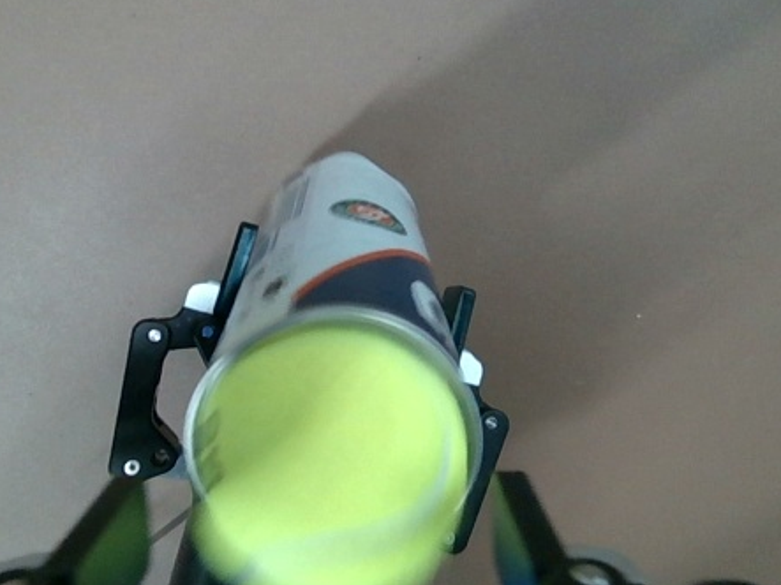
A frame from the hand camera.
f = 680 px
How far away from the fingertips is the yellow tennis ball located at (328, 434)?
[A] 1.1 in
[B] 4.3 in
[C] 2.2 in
[A] 1.1 in

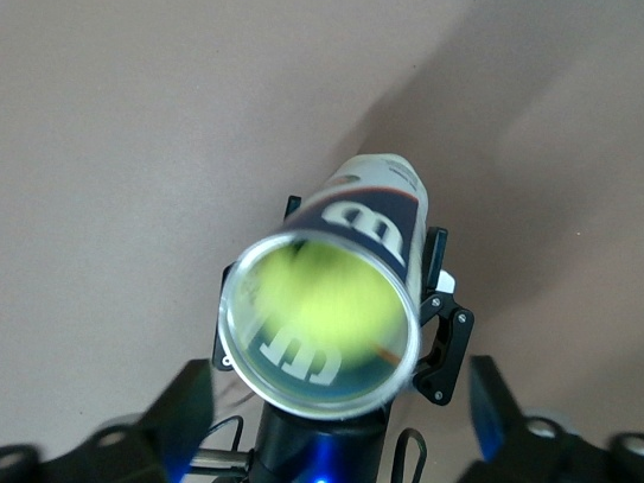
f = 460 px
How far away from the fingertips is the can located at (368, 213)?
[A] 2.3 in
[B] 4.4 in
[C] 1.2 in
[A] 2.3 in

